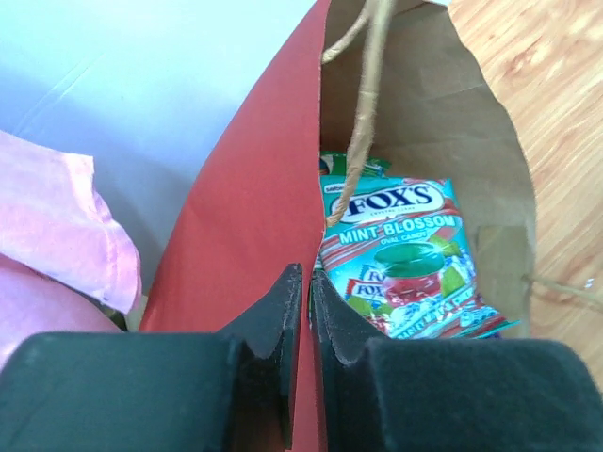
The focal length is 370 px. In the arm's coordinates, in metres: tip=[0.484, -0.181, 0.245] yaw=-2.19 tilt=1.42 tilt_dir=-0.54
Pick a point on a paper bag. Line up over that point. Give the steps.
Paper bag: pixel (252, 218)
Where the gripper would land: (305, 275)
Offset right in the picture ≈ -0.038 m
Offset up in the picture ≈ 0.042 m
Picture right, in the arm's axes = (cos(yaw), sin(yaw)) = (cos(-2.19), sin(-2.19)) = (-0.580, -0.814)
Picture up, in the arm's axes = (-sin(yaw), cos(yaw)) = (0.814, -0.580)
Move = offset right × picture right + offset up × picture up = -0.038 × (-0.580, -0.814) + 0.042 × (0.814, -0.580) = (0.056, 0.007) m
Target = tip + move = (0.484, -0.181) + (0.056, 0.007) = (0.540, -0.174) m
Distance to move = √(0.056² + 0.007²) = 0.056 m
Lined up before the move (within 0.02 m)? 0.056 ≥ 0.02, so no
